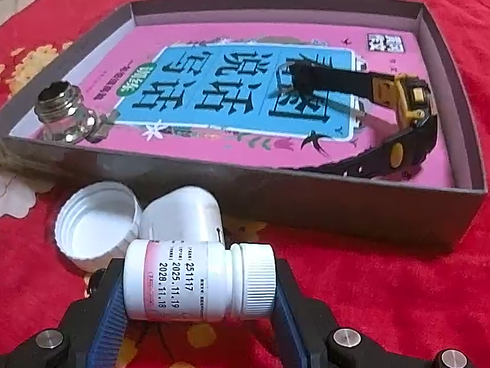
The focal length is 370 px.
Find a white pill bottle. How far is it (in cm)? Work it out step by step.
Position in the image: (170, 281)
Edge pixels: (123, 279), (276, 285)
Apparent span = √((276 − 123)² + (285 − 279)²) = 153 px
Real span ≈ 4.5 cm
Depth = focal length × real span / apparent span = 370 × 4.5 / 153 = 10.9 cm
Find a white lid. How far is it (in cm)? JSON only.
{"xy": [94, 231], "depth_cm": 19.3}
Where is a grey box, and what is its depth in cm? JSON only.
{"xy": [397, 212], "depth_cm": 14.0}
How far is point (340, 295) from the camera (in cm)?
14.5
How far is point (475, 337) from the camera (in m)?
0.11
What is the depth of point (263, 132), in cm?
21.5
